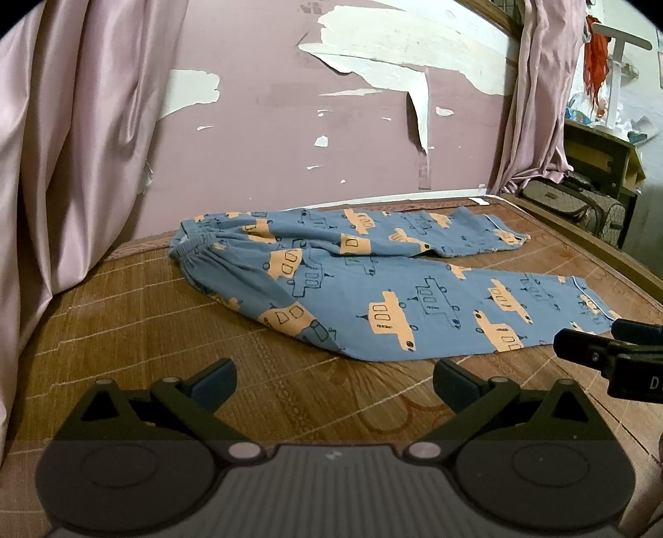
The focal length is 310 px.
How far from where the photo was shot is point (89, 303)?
0.29 meters

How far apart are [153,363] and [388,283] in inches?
10.88

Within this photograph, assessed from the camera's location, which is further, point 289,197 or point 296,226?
point 289,197

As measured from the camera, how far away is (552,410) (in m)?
0.06

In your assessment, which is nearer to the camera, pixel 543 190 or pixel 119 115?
pixel 119 115

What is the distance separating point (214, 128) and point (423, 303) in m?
0.41

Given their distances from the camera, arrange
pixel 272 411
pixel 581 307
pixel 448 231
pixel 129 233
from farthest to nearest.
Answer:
1. pixel 448 231
2. pixel 129 233
3. pixel 581 307
4. pixel 272 411

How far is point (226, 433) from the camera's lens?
65 millimetres

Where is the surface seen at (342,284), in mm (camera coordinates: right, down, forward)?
(9, -2, 363)

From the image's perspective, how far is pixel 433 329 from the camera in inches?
12.21

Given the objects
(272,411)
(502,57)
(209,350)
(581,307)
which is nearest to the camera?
(272,411)

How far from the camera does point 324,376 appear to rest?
0.25m

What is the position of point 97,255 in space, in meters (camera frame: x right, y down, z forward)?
(-0.321, -0.042, 0.328)

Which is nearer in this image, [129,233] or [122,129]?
[122,129]

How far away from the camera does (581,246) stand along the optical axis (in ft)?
2.00

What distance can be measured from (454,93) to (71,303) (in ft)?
2.82

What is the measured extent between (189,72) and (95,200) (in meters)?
0.25

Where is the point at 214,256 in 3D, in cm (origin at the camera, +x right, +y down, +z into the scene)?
(-13.8, -3.4, 33.4)

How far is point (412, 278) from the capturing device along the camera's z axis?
1.284 ft

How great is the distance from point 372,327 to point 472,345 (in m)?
0.10

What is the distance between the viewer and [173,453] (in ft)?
0.17

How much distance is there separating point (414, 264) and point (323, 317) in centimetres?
17.4

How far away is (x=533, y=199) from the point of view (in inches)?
29.57
